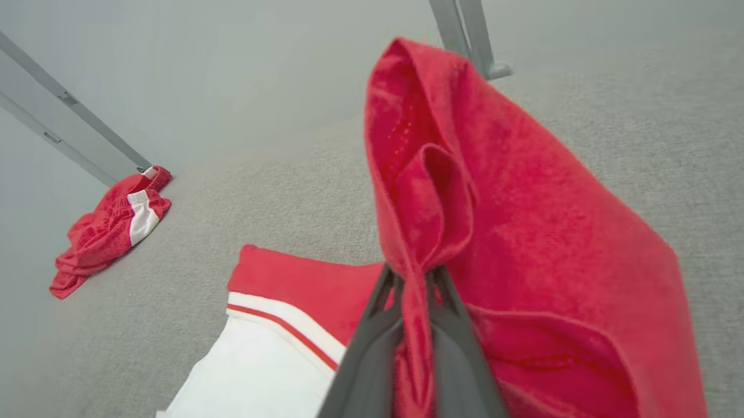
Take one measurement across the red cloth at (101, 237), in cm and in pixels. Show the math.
Real span ≈ 22.6 cm
Opposite edges: (50, 289), (168, 171)
Span in pixels = √((168 − 50)² + (289 − 171)²) = 167 px
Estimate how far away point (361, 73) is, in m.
0.672
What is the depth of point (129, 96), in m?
0.859
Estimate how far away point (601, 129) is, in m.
0.240
